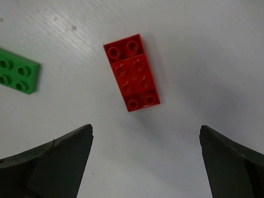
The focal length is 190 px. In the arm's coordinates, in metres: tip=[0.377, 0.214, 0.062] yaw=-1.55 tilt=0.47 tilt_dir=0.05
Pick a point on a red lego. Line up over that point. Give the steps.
Red lego: at (132, 72)
Spot straight below the gripper: (148, 104)
Offset right in the picture: about -0.012 m
Offset up in the picture: about 0.038 m
Picture right, in the arm's axes = (cos(yaw), sin(yaw)) = (cos(-1.55), sin(-1.55)) = (0.021, -1.000)
Picture up, in the arm's axes = (-sin(yaw), cos(yaw)) = (1.000, 0.021)
Move = offset right * picture right + offset up * picture up = -0.012 * (0.021, -1.000) + 0.038 * (1.000, 0.021) = (0.038, 0.013) m
Goal = tip + move = (0.377, 0.214) + (0.038, 0.013) = (0.415, 0.227) m
Length of the move = sqrt(0.038^2 + 0.013^2) = 0.040 m
Already lined up (within 0.02 m)? 0.040 >= 0.02, so no
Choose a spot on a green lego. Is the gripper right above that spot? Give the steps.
Green lego: at (16, 71)
Spot straight below the gripper: (148, 104)
Offset right in the picture: about -0.119 m
Offset up in the picture: about 0.037 m
Picture right, in the arm's axes = (cos(yaw), sin(yaw)) = (cos(-1.55), sin(-1.55)) = (0.021, -1.000)
Picture up, in the arm's axes = (-sin(yaw), cos(yaw)) = (1.000, 0.021)
Move = offset right * picture right + offset up * picture up = -0.119 * (0.021, -1.000) + 0.037 * (1.000, 0.021) = (0.035, 0.120) m
Goal = tip + move = (0.377, 0.214) + (0.035, 0.120) = (0.412, 0.334) m
Length of the move = sqrt(0.035^2 + 0.120^2) = 0.125 m
Lined up (within 0.02 m)? 0.125 >= 0.02, so no
